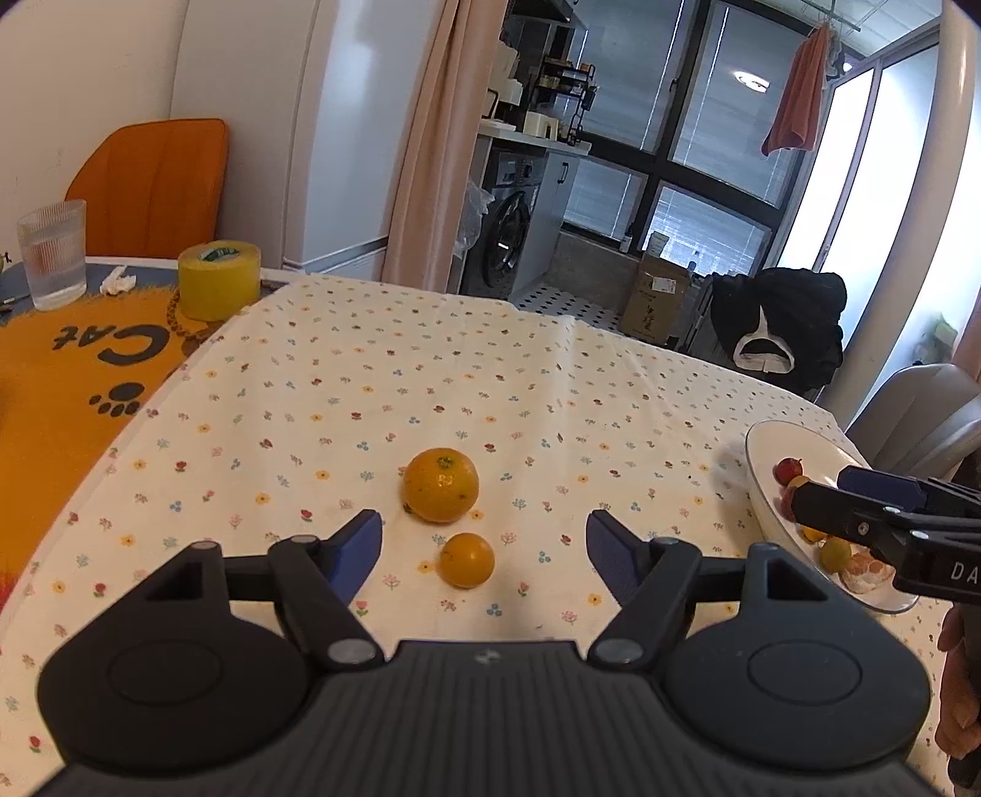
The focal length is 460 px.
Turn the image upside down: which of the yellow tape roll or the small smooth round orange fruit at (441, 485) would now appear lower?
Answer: The yellow tape roll
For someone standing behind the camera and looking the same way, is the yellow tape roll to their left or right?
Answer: Left
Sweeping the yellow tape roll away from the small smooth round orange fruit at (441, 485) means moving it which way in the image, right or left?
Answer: Left
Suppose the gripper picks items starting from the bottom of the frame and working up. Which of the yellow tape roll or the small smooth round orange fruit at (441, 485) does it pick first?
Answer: The small smooth round orange fruit
